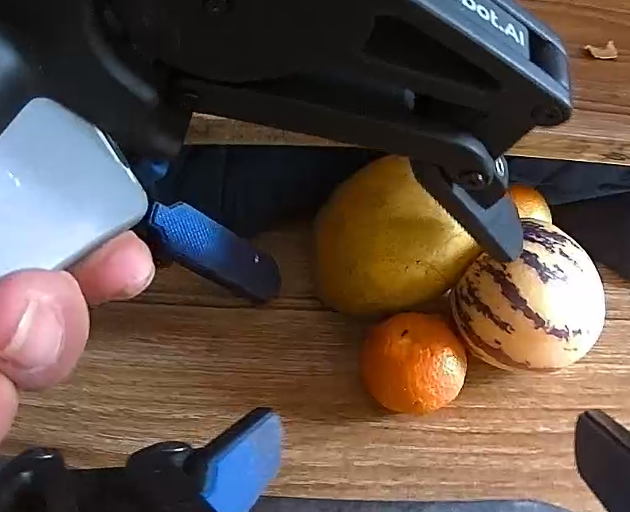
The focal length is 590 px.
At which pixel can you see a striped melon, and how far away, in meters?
(529, 301), 0.169 meters

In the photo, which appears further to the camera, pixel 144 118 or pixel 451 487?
pixel 451 487

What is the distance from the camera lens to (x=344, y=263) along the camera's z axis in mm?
192

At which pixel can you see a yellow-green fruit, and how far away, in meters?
(382, 236), 0.183 meters

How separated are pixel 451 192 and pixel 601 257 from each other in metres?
0.13

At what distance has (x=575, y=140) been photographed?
18.8cm

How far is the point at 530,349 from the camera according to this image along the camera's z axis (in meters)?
0.17

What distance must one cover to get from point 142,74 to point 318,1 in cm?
3.6

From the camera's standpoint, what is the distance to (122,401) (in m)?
0.20

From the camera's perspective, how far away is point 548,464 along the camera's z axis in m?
0.18

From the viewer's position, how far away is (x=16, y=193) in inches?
3.56

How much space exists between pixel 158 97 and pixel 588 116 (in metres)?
0.15

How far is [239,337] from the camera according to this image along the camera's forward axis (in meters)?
0.22

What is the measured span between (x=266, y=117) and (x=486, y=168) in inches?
1.85

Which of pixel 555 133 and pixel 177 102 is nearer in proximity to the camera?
pixel 177 102

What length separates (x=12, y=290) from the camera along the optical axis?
8.1 centimetres

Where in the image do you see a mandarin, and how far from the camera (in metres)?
(415, 366), 0.180 metres

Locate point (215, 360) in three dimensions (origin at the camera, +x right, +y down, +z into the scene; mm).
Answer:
(-37, 37, 212)

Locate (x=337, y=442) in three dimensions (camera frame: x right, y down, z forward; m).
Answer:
(0.006, 0.061, 0.189)

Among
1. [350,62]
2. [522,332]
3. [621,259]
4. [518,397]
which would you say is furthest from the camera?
[621,259]
